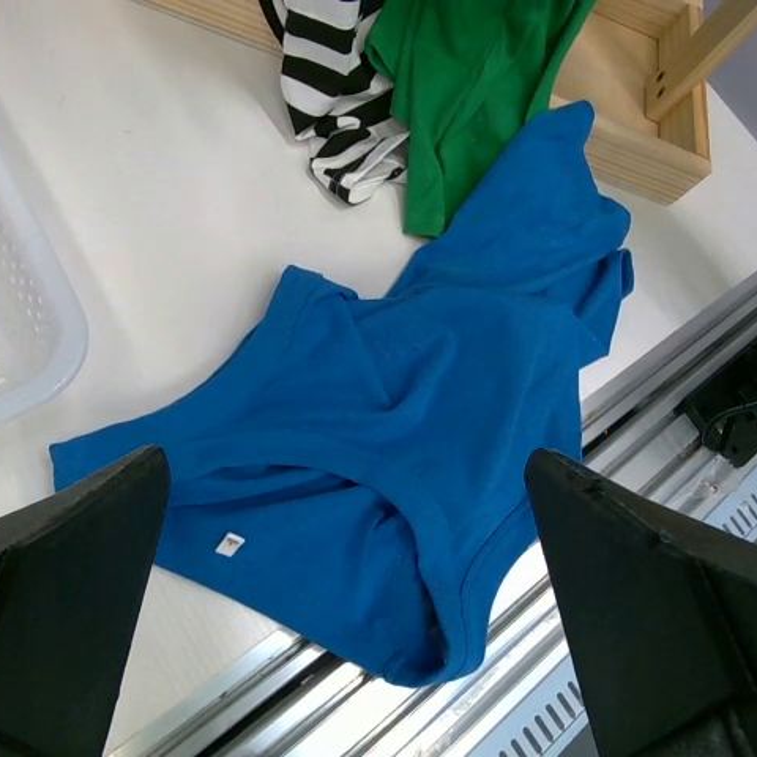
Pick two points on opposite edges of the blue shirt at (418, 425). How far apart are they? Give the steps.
Physical size: about 24.5 cm
Endpoints: (300, 268), (517, 557)
Size in pixels = sqrt((517 - 300)^2 + (557 - 268)^2) = 361 px
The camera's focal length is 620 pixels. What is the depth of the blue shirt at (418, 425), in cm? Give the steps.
Distance from the camera = focal length * physical size / size in pixels = 620 * 24.5 / 361 = 42.1 cm
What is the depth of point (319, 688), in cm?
35.9
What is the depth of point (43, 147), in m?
0.424
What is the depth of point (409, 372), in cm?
41.3
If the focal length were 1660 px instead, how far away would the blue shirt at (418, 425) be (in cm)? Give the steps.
Distance from the camera = focal length * physical size / size in pixels = 1660 * 24.5 / 361 = 112.7 cm
